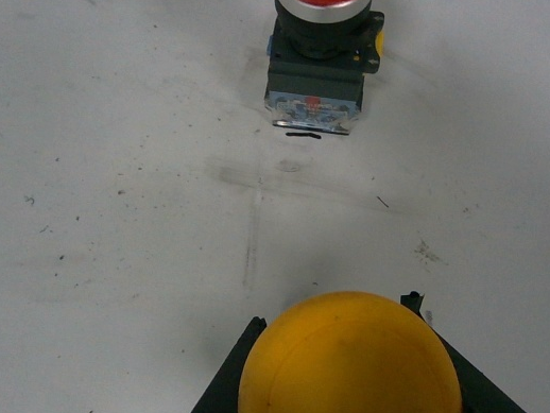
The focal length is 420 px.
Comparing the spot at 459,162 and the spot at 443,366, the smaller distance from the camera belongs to the spot at 443,366.
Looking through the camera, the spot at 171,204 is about 166 mm away.
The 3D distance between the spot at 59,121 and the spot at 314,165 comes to 108 mm.
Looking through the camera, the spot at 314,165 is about 170 mm away.
